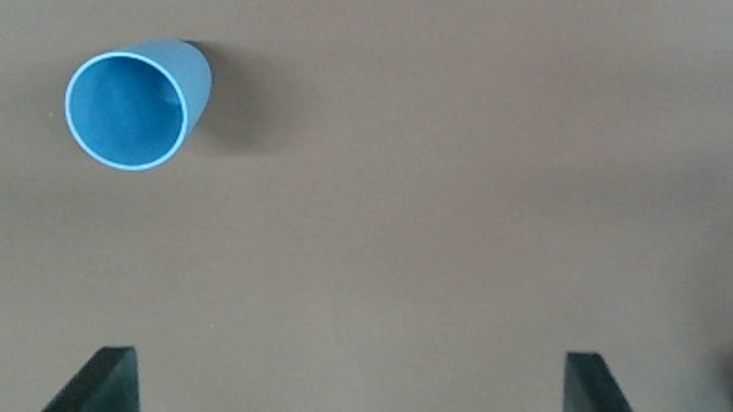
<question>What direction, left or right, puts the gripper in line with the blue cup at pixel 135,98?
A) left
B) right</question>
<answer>A</answer>
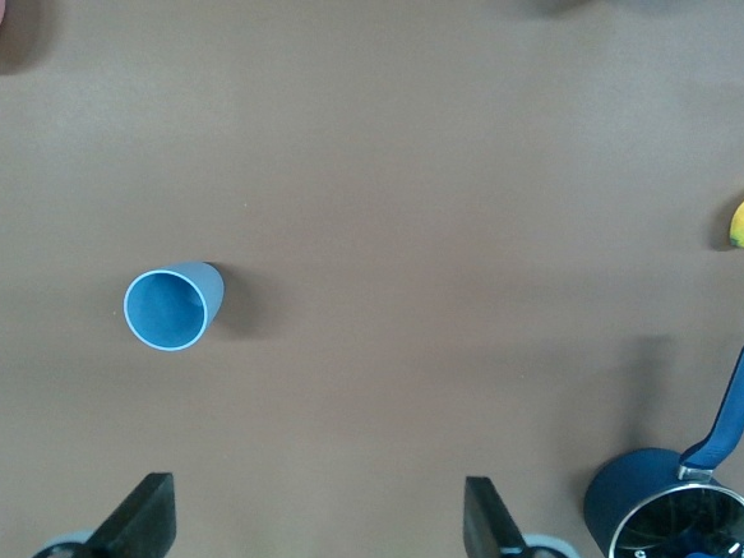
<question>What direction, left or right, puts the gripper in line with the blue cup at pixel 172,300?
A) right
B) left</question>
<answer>B</answer>
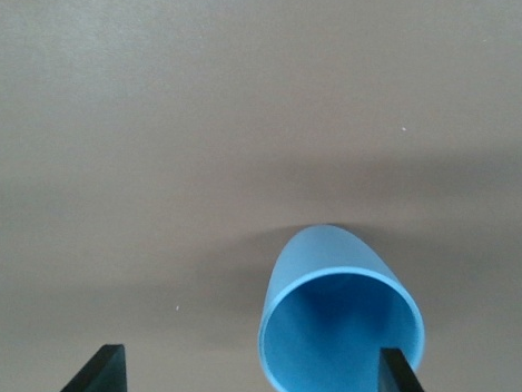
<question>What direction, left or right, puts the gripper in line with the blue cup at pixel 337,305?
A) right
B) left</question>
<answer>A</answer>
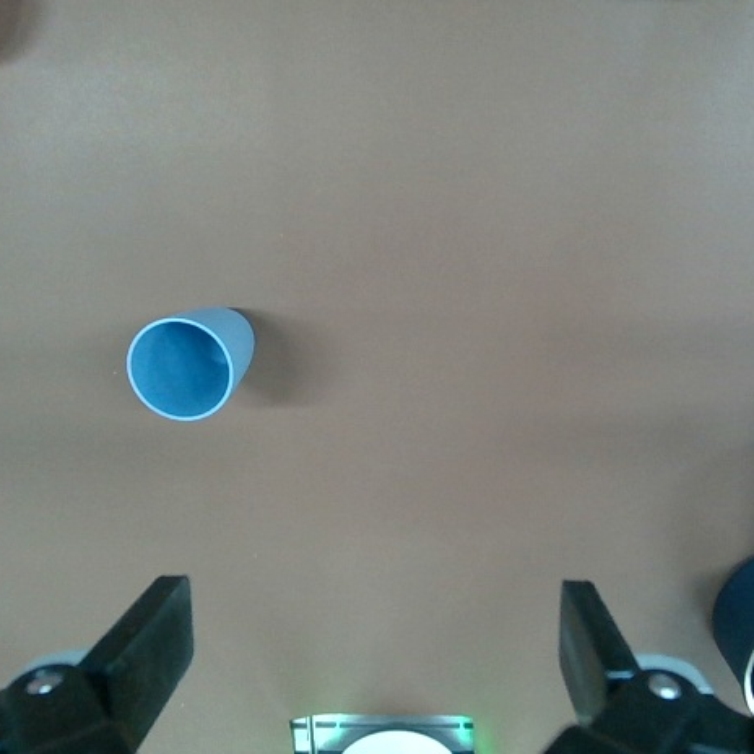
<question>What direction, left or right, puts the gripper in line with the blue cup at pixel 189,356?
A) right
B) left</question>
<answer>B</answer>
